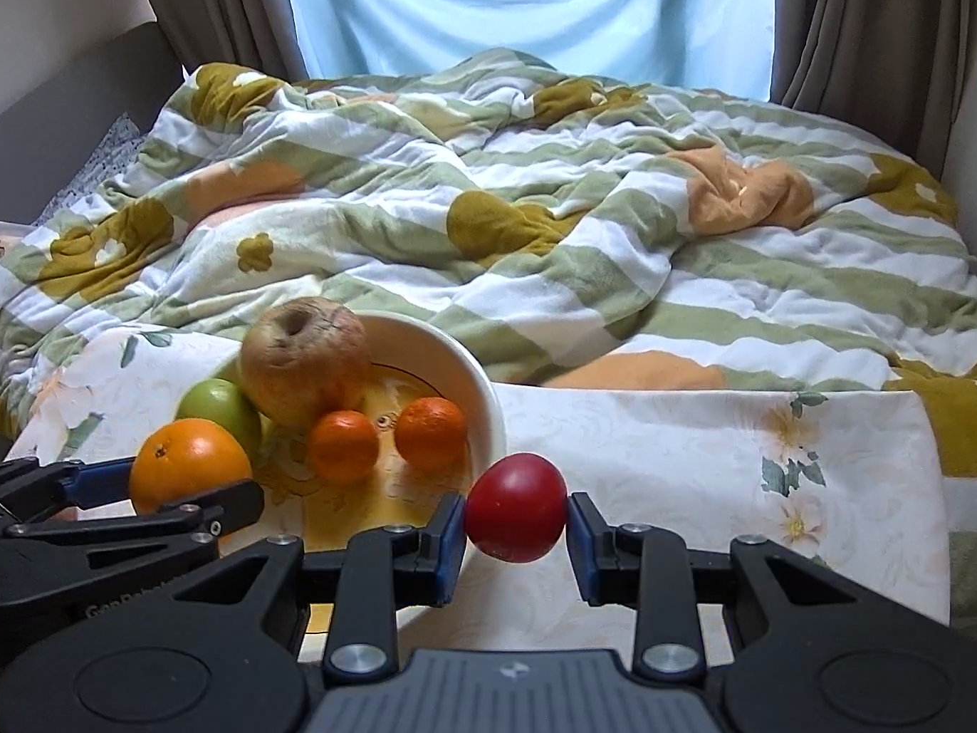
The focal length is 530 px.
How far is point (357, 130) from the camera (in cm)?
80.2
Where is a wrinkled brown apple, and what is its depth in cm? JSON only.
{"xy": [305, 357], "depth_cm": 23.8}
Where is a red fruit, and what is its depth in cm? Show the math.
Location: (518, 505)
Edge pixels: (493, 556), (542, 458)
Apparent size = sqrt((542 - 493)^2 + (556 - 458)^2) = 110 px
Real size ≈ 2.9 cm
Distance from the camera = focal length * real size / apparent size = 530 * 2.9 / 110 = 14.0 cm
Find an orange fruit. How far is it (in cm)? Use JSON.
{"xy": [190, 456], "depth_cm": 18.1}
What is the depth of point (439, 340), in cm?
27.6
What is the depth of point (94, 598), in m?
0.093
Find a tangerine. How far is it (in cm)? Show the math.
Location: (431, 431)
Edge pixels: (430, 397), (430, 471)
Apparent size = 471 - 397 = 74 px
Real size ≈ 3.5 cm
Distance from the camera = focal length * real size / apparent size = 530 * 3.5 / 74 = 25.1 cm
